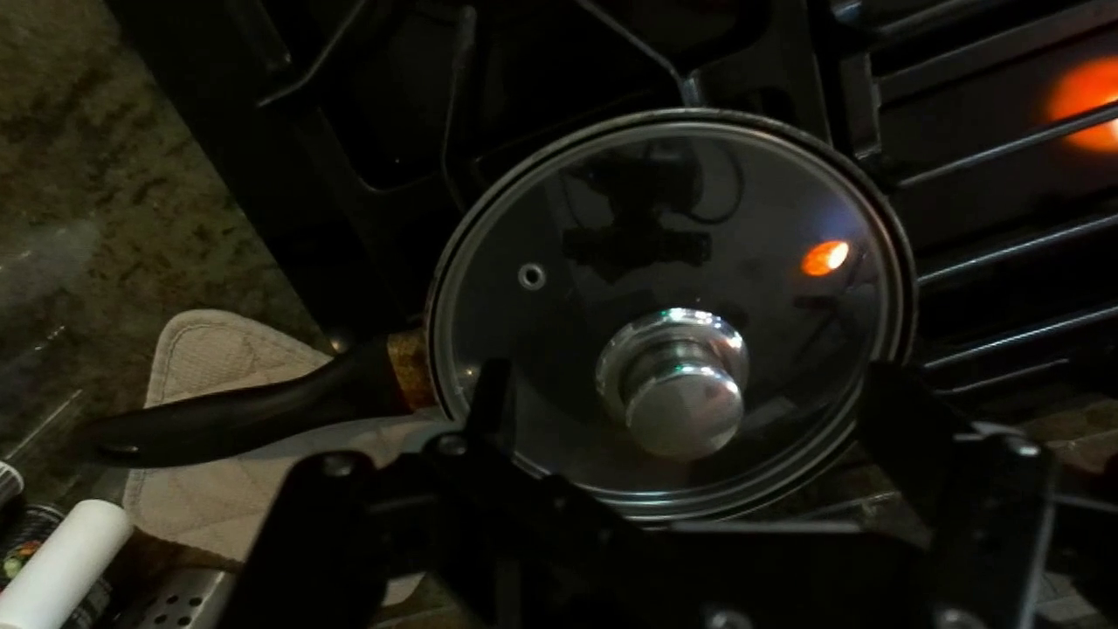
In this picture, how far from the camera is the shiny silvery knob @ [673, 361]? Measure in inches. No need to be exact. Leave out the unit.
9

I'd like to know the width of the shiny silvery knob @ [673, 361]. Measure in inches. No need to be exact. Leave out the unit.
2

